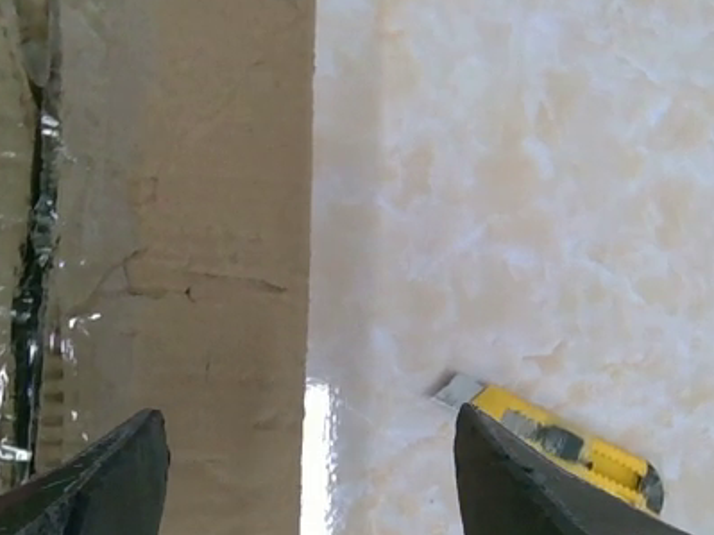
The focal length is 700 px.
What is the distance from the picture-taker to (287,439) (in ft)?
0.711

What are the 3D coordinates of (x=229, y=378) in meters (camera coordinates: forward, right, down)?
(0.214, -0.039, 0.034)

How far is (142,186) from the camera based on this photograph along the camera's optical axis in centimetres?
21.3

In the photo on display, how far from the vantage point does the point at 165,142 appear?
217 millimetres

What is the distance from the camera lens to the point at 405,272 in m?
0.352

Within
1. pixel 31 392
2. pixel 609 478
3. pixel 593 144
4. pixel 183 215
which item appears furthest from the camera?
pixel 593 144

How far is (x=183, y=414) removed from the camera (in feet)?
0.682

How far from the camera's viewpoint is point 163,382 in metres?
0.207

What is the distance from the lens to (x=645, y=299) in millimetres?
400

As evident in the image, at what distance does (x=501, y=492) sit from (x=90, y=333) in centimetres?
13.7

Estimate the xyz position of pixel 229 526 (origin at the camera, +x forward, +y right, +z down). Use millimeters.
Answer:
(208, -39, 79)

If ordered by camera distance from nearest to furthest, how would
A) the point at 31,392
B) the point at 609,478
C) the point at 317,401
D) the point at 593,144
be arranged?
the point at 31,392, the point at 317,401, the point at 609,478, the point at 593,144

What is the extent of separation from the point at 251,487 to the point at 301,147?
0.109 meters

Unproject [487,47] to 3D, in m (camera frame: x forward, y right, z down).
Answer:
(0.386, 0.069, -0.116)

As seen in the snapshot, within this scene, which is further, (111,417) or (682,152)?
(682,152)

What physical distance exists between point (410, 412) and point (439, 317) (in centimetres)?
5.0

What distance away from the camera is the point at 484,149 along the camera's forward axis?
0.377 metres

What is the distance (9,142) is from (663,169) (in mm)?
350

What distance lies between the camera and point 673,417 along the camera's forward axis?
0.397 meters

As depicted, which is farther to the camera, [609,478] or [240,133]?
[609,478]

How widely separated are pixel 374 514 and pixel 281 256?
16.5 centimetres

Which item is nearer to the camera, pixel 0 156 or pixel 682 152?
pixel 0 156
